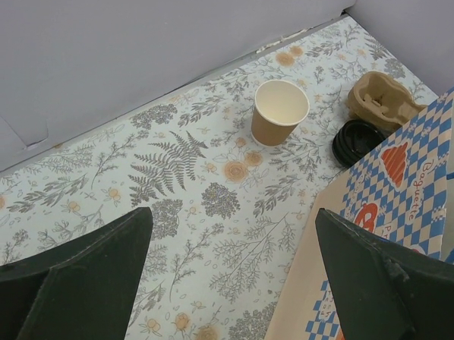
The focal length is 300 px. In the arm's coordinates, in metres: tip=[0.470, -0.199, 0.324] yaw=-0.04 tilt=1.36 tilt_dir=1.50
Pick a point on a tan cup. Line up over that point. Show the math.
Tan cup: pixel (282, 106)
Where the gripper would land: (198, 291)
Gap right in the image ≈ 0.117 m
Gap up in the image ≈ 0.291 m
Image right, in the arm's axes = (cos(yaw), sin(yaw)) = (cos(-0.04), sin(-0.04)) = (0.999, -0.040)
Image up, in the arm's axes = (-sin(yaw), cos(yaw)) = (0.040, 0.999)
Move = gap right * image right + gap up * image up = 0.117 * (0.999, -0.040) + 0.291 * (0.040, 0.999) = (0.129, 0.286) m
New position = tip + move = (0.470, -0.199) + (0.129, 0.286) = (0.599, 0.087) m
Length of the move = sqrt(0.129^2 + 0.286^2) = 0.314 m
Lined up before the move (within 0.02 m)? 0.314 >= 0.02, so no
